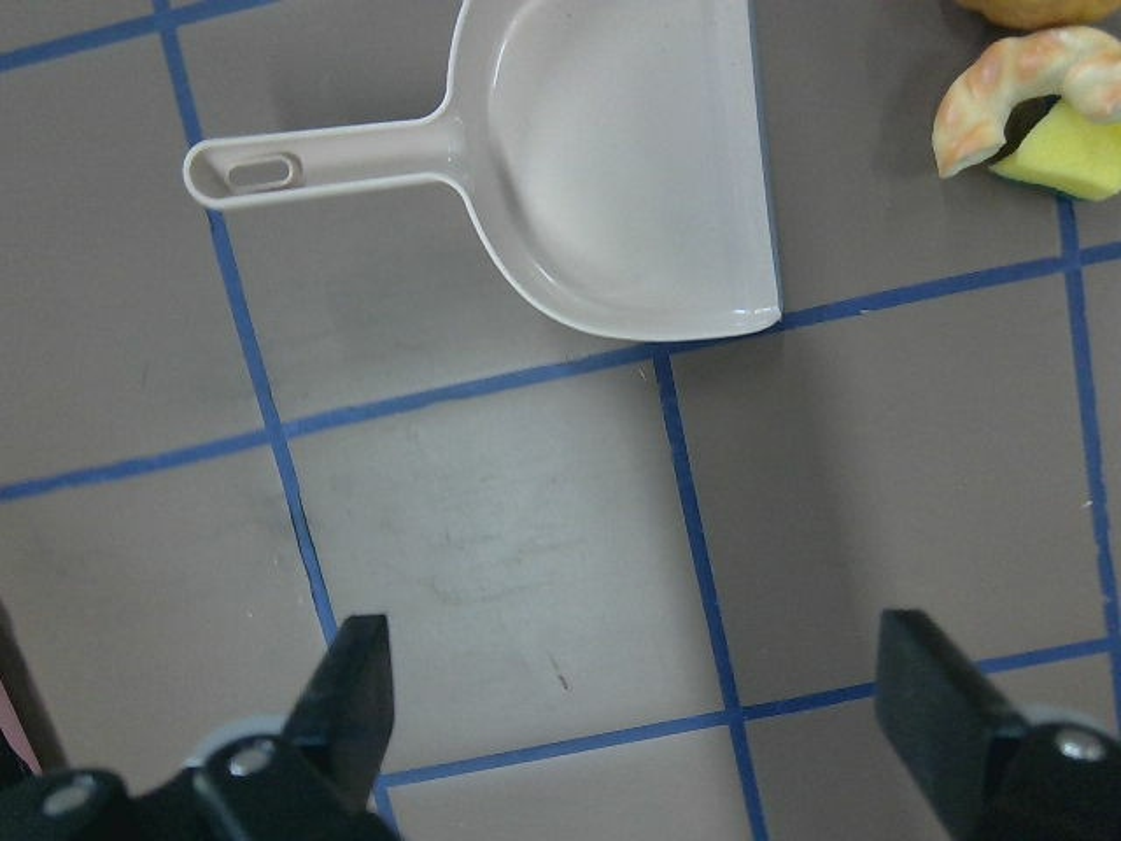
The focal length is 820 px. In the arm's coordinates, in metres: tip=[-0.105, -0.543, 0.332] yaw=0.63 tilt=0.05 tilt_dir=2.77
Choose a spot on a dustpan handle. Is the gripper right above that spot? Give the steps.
Dustpan handle: pixel (232, 174)
Going straight down, the gripper lands at: (620, 389)
Gap right in the picture ≈ -0.187 m
Gap up in the picture ≈ 0.117 m
Picture right, in the arm's axes = (cos(yaw), sin(yaw)) = (cos(0.63), sin(0.63)) = (0.808, 0.589)
Picture up, in the arm's axes = (-sin(yaw), cos(yaw)) = (-0.589, 0.808)
Move = gap right × picture right + gap up × picture up = -0.187 × (0.808, 0.589) + 0.117 × (-0.589, 0.808) = (-0.220, -0.016) m
Goal = tip + move = (-0.105, -0.543) + (-0.220, -0.016) = (-0.325, -0.559) m
Distance to move = √((-0.220)² + (-0.016)²) = 0.221 m
Lined up (within 0.02 m)? 0.221 ≥ 0.02, so no
